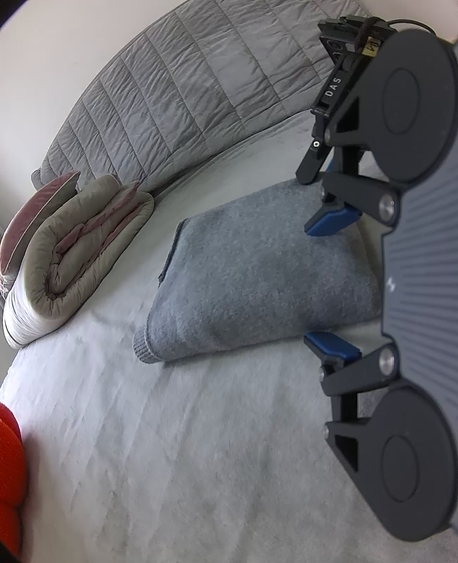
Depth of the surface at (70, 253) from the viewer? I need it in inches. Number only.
22

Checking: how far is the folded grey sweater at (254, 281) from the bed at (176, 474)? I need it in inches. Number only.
5

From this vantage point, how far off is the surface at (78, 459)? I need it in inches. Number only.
7

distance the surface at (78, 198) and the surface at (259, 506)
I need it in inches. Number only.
32

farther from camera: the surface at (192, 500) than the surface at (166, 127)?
no

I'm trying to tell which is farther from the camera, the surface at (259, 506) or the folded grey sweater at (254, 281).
folded grey sweater at (254, 281)

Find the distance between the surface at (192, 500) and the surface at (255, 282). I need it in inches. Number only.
5

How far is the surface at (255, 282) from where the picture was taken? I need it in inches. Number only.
6

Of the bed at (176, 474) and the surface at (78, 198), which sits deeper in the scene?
surface at (78, 198)

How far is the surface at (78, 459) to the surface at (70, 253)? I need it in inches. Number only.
22

